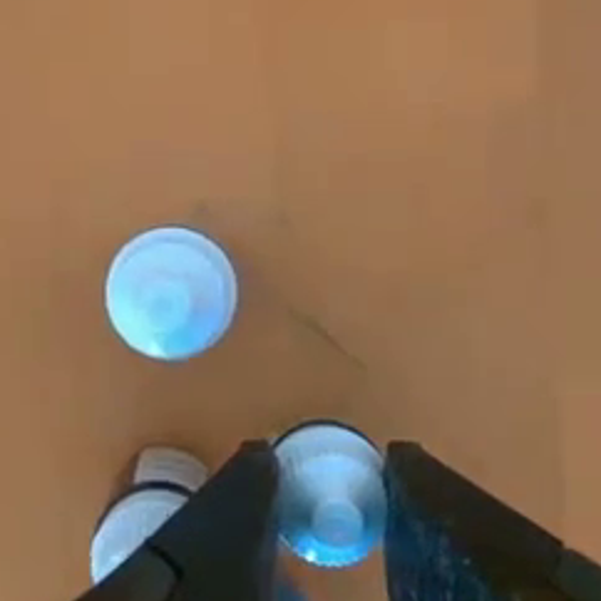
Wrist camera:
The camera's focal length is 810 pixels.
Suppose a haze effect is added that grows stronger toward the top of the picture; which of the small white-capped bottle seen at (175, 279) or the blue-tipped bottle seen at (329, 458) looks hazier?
The small white-capped bottle
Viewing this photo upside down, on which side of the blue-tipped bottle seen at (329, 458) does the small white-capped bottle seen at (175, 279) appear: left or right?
Right
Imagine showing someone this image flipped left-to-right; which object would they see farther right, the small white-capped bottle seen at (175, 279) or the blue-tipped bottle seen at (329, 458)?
The small white-capped bottle
